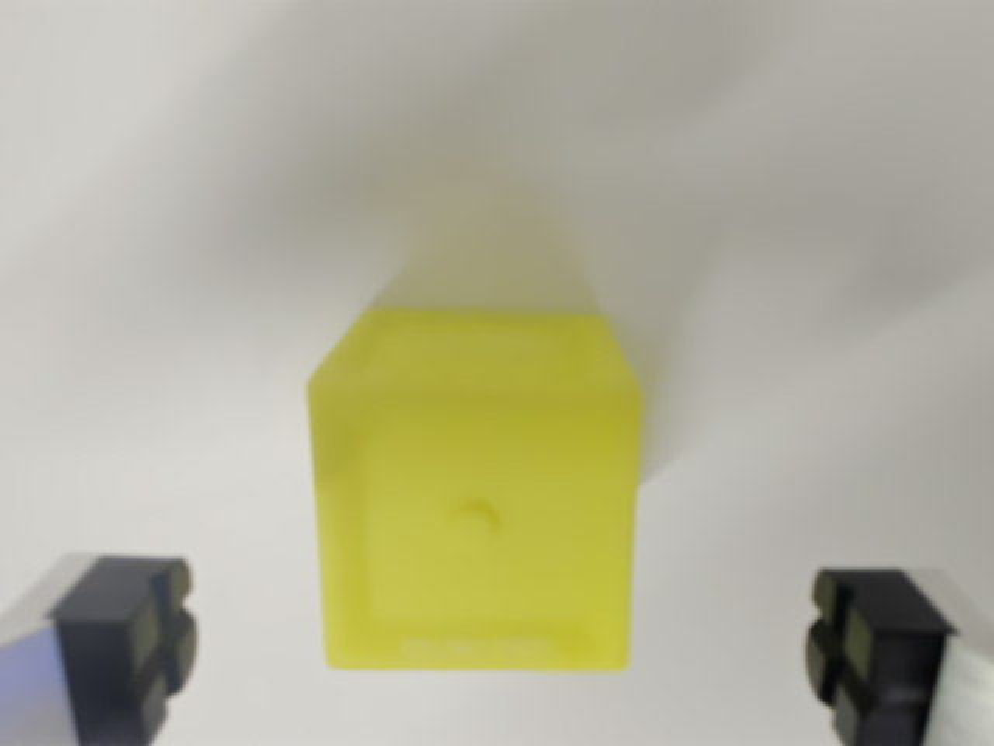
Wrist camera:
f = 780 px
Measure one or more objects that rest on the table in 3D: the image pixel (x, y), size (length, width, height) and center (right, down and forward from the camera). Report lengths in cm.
yellow cube: [477, 473], [5.5, 5.4, 5.3], [-0.3, 1.9, 16.0] cm

